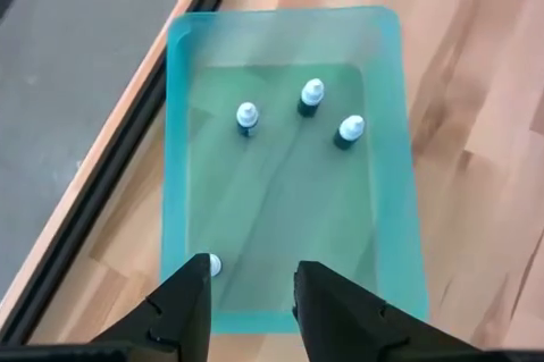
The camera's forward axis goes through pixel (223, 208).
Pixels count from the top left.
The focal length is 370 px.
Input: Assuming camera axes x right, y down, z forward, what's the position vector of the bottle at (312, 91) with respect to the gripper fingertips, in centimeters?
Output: [6.5, -11.7, 20.0]
